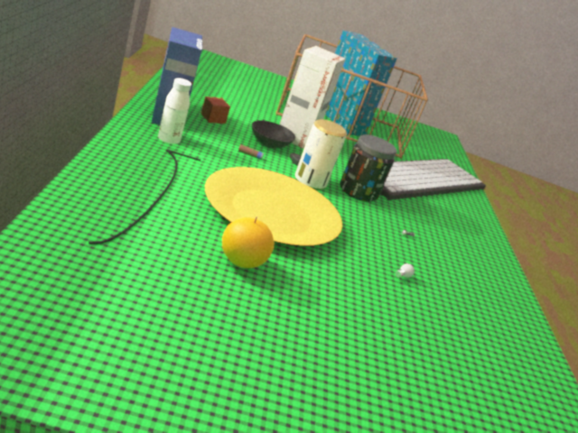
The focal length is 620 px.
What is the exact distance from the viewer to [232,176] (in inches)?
43.73

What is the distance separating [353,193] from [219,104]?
35.0cm

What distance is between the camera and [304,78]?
1311 millimetres

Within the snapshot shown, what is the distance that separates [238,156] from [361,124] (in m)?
0.432

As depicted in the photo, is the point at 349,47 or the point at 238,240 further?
the point at 349,47

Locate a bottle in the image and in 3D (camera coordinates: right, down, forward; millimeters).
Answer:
(175, 112), at (-209, -193, 1150)

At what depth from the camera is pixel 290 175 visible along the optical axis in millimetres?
1228

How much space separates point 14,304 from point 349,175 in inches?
27.31

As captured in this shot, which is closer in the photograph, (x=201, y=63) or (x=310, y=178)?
(x=310, y=178)

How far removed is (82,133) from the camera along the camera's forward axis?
1.633 metres

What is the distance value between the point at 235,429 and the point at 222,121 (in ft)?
2.687

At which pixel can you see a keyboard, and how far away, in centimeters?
[427, 179], 139.7 centimeters

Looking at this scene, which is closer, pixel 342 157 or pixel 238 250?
pixel 238 250

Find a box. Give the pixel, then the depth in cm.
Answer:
(311, 92), 131.6 cm

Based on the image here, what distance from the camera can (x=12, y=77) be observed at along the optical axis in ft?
3.570

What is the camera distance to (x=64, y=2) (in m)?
1.220

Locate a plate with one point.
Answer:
(275,204)

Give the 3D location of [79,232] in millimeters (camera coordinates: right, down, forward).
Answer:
(-288, 22, 853)

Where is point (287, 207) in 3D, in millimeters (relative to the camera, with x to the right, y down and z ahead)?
(-2, -17, 1101)

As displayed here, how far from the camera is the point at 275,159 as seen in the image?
4.174ft

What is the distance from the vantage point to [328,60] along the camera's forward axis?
1279 millimetres
